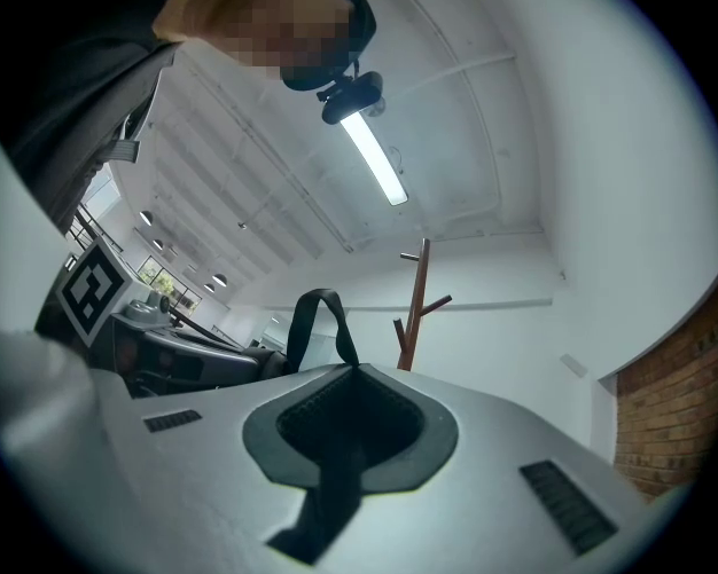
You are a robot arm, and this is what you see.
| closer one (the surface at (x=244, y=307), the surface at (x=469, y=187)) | the surface at (x=469, y=187) |
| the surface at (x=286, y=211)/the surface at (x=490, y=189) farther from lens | the surface at (x=286, y=211) |
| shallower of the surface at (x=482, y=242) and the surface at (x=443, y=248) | the surface at (x=482, y=242) |
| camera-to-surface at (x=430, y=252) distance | 7.0 ft |
